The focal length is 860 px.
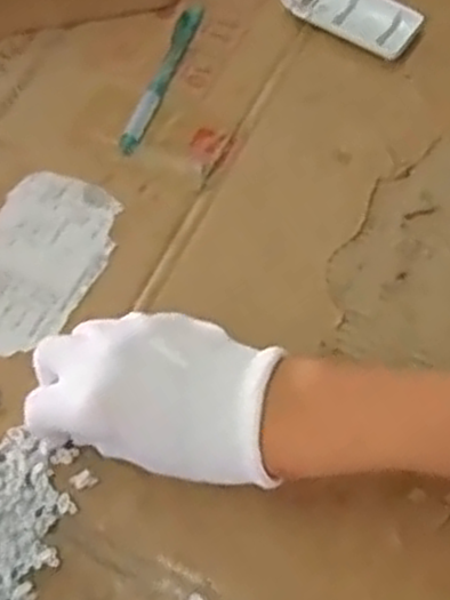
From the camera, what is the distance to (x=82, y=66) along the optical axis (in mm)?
576

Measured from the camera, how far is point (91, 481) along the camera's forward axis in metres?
0.459

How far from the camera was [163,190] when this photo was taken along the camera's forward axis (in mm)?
532

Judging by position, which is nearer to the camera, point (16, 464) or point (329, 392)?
point (329, 392)

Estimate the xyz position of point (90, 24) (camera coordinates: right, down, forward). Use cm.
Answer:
(-9.5, -19.3, 59.0)

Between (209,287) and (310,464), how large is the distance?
134 mm

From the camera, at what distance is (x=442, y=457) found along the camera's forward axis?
392mm

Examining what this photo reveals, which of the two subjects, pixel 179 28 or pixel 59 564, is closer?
pixel 59 564

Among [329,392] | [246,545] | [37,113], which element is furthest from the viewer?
[37,113]

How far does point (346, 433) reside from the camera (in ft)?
1.297

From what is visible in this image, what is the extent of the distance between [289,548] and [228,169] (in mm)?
223

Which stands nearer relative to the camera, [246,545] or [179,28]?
[246,545]

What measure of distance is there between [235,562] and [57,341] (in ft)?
0.451

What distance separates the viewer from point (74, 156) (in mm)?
548

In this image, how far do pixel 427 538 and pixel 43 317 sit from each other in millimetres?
239

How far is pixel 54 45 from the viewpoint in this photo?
58.7 centimetres

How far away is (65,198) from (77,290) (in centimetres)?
6.5

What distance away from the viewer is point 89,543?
45.0 centimetres

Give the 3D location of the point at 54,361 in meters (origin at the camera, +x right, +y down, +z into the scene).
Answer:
(-0.082, 0.029, 0.431)

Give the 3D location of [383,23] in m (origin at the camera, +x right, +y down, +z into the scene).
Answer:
(0.105, -0.183, 0.548)

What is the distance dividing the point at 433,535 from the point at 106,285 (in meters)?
0.222

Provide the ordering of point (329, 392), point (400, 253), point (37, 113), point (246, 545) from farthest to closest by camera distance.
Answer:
1. point (37, 113)
2. point (400, 253)
3. point (246, 545)
4. point (329, 392)

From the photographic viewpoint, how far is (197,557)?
1.449ft
